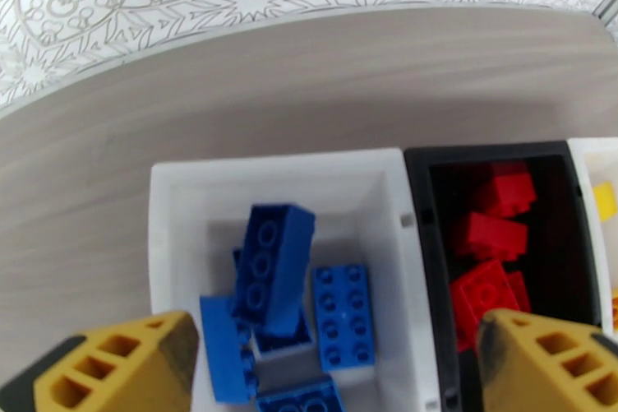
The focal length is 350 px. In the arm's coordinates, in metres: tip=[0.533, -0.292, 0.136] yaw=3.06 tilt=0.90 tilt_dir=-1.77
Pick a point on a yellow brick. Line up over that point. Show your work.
Yellow brick: pixel (603, 192)
Spot straight below the gripper: (309, 323)
Offset right in the image ≈ 0.251 m
Offset up in the image ≈ 0.078 m
Image right, in the arm's axes = (cos(yaw), sin(yaw)) = (cos(3.06), sin(3.06)) = (-0.997, 0.082)
Image up, in the arm's axes = (-sin(yaw), cos(yaw)) = (-0.082, -0.997)
Move = offset right · image right + offset up · image up = 0.251 · (-0.997, 0.082) + 0.078 · (-0.082, -0.997) = (-0.257, -0.057) m
New position = tip + move = (0.533, -0.292) + (-0.257, -0.057) = (0.276, -0.349) m
Length of the move = √((-0.257)² + (-0.057)²) = 0.263 m
Already lined up (within 0.02 m)? 0.263 ≥ 0.02, so no
